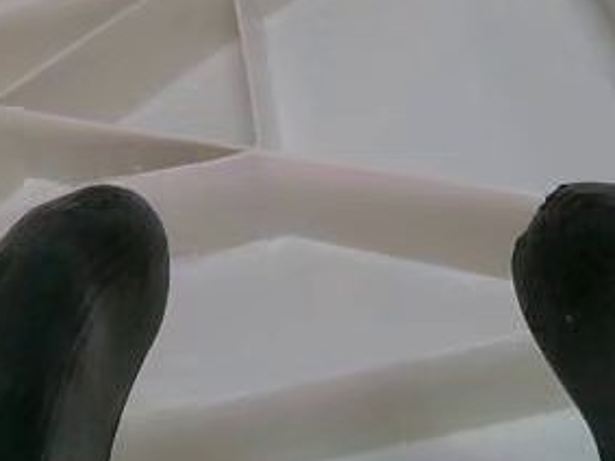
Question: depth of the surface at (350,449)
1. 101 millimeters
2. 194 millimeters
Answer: 2.

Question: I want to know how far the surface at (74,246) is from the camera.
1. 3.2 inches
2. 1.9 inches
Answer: 1.

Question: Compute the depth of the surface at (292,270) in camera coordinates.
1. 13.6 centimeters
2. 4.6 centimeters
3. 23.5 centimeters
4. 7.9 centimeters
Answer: 3.

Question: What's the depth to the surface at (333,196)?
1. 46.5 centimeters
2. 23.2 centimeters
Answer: 2.

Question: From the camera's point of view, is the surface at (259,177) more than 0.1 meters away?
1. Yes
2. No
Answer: 1.

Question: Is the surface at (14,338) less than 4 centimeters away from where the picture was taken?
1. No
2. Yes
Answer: 1.

